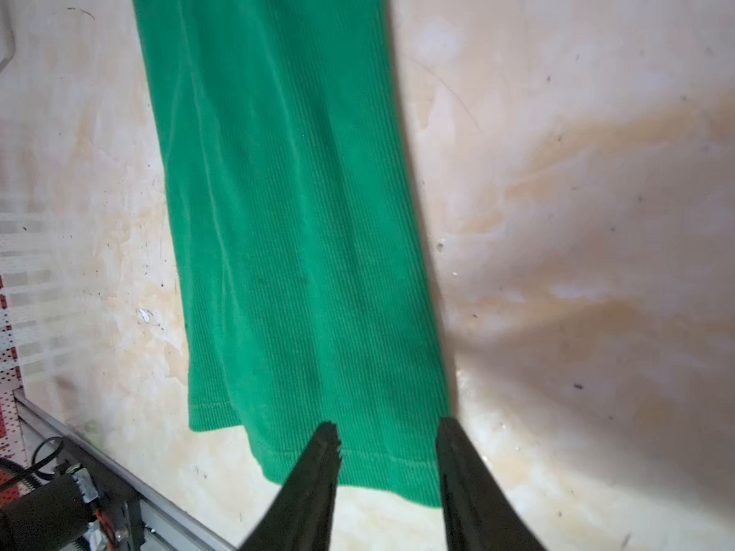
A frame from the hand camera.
Query: quick q: point (694,53) under 6 in from the cam?
Result: yes
Query: Which of point (404,48) and point (59,415) is at the front, depth-wise?
Result: point (404,48)
Query: what's the real distance point (38,177) to point (353,202)
Report lengths in inches. A rough figure will do.
Result: roughly 16 in
Query: Please compute the straight-line distance between point (489,248) and point (59,415). Report lengths in inches. A rough figure will do.
Result: roughly 22 in
Query: Between point (489,248) and point (38,177), what's closest to the camera?
Result: point (489,248)
Query: How far into the scene is point (353,202), counting from the camera? Report lengths in inches. A rough figure will do.
Result: roughly 5 in
Query: What's the camera depth reading for point (94,145)? Report lengths in inches. A rough figure will do.
Result: roughly 10 in
